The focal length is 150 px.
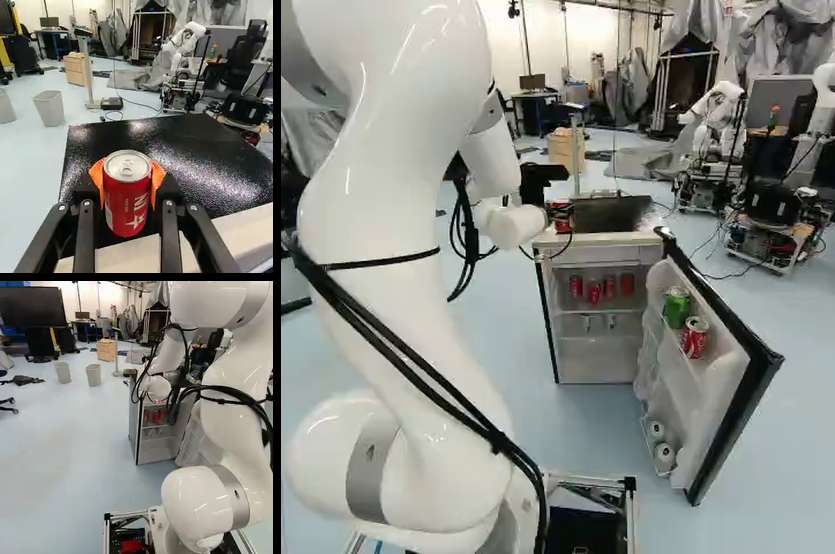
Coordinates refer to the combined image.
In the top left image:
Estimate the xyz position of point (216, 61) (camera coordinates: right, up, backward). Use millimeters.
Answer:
(1119, 1057, -2234)

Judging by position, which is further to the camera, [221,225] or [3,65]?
[3,65]

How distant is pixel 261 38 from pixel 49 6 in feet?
22.155

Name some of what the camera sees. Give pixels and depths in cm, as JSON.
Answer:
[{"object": "red can", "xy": [128, 202], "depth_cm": 16.6}]

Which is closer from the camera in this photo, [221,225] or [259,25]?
[221,225]

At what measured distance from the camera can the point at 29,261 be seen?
7.9 centimetres

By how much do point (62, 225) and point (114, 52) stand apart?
8.272 meters

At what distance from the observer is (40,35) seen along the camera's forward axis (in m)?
5.633

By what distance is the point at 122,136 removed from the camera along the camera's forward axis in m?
0.418

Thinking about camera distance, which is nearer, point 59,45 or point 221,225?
point 221,225

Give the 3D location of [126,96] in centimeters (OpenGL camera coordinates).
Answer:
(-19.3, 77.8, -296.7)

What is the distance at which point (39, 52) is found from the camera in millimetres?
5719

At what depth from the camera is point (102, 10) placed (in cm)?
714.3

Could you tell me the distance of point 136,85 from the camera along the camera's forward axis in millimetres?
3287

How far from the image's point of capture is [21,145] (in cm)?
156.7

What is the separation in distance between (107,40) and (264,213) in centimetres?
811.2

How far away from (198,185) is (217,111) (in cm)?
152.2

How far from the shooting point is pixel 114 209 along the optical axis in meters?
0.176
